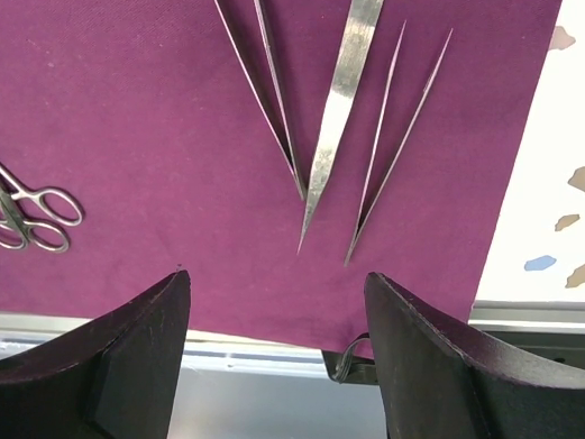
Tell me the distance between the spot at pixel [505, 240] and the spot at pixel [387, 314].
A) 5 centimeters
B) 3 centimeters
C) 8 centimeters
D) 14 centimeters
D
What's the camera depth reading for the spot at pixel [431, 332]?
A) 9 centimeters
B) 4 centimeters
A
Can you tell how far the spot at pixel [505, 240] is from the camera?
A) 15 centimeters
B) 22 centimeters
B
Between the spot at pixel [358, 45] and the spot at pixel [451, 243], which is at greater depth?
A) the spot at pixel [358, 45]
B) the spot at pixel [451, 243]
B
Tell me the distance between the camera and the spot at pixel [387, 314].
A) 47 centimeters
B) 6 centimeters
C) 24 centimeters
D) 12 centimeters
D
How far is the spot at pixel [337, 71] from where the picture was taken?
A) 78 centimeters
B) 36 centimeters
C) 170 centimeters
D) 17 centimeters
D
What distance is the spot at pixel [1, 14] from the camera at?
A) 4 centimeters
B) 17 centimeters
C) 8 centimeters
B
